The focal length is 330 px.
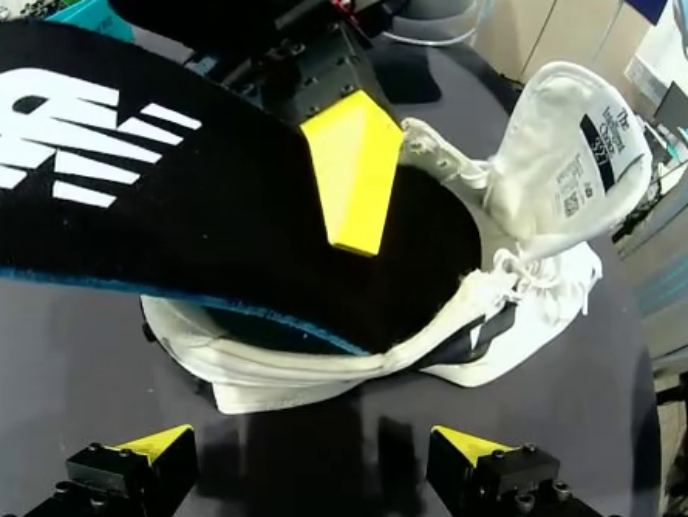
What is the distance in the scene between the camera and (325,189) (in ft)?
0.252

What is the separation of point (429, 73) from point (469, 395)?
41.4 cm

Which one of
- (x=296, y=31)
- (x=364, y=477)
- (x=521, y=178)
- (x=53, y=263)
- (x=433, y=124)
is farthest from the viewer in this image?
(x=433, y=124)

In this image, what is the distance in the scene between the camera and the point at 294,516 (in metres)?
0.142

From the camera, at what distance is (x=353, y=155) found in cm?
7.5

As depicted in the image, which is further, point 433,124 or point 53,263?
point 433,124

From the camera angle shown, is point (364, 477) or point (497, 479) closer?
point (497, 479)

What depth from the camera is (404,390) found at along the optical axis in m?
0.188

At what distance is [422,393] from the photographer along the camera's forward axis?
0.189 m

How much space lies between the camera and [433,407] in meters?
0.185

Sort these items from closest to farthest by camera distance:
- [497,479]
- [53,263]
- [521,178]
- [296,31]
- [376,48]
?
[53,263]
[497,479]
[296,31]
[521,178]
[376,48]

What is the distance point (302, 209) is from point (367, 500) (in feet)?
0.558

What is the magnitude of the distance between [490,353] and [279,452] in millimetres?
135

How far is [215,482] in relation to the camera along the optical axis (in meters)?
0.146

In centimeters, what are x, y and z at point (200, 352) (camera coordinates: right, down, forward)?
(-5.3, 3.3, 10.8)

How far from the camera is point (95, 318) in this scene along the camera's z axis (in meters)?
0.184

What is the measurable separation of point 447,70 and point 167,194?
0.500 m

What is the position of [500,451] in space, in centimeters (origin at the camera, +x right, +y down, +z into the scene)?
(4.5, 5.0, 7.1)

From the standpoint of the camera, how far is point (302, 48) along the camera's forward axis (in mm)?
96

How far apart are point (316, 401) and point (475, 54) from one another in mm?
627

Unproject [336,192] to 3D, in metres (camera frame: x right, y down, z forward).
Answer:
(-0.002, -0.015, 0.076)

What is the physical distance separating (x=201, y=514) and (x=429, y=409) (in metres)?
0.156

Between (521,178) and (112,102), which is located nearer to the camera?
(112,102)
